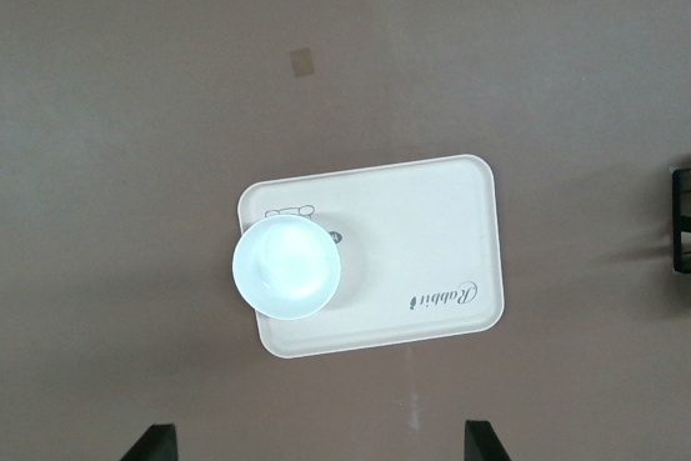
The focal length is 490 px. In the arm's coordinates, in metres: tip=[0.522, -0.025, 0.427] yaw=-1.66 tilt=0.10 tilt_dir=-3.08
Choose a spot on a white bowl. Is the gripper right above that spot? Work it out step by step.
White bowl: at (288, 266)
Where the gripper would land: (340, 233)
Error right in the picture ~ -0.063 m
Error up in the picture ~ -0.037 m
Picture right, in the arm's axes = (cos(yaw), sin(yaw)) = (cos(-1.66), sin(-1.66)) = (-0.089, -0.996)
Picture up, in the arm's axes = (-sin(yaw), cos(yaw)) = (0.996, -0.089)
Move = error right * picture right + error up * picture up = -0.063 * (-0.089, -0.996) + (-0.037) * (0.996, -0.089) = (-0.031, 0.066) m
Target = tip + move = (0.522, -0.025) + (-0.031, 0.066) = (0.491, 0.041) m
Distance to move = sqrt((-0.031)**2 + 0.066**2) = 0.073 m
Lined up (within 0.02 m)? 0.073 >= 0.02, so no
